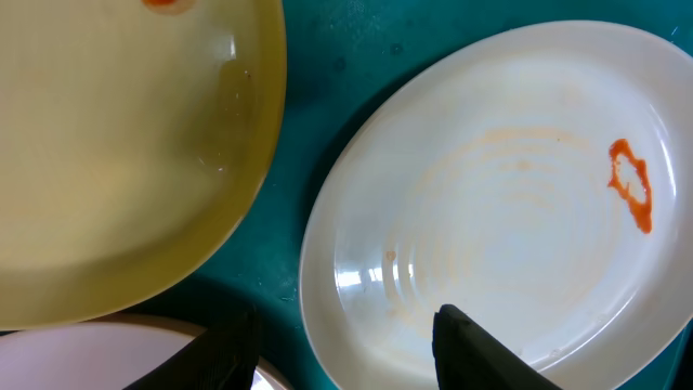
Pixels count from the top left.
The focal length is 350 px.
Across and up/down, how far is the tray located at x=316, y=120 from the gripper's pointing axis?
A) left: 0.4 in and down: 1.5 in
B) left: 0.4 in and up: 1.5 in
B
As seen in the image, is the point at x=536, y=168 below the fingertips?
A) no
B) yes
A
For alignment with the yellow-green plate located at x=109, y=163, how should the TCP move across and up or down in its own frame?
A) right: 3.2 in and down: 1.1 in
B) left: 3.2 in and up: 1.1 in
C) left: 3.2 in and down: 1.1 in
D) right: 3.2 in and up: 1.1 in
B
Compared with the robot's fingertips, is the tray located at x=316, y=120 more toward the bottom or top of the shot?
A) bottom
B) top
B
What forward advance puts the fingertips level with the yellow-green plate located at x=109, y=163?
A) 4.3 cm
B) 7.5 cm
A
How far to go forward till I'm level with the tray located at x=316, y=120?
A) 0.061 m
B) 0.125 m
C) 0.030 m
A
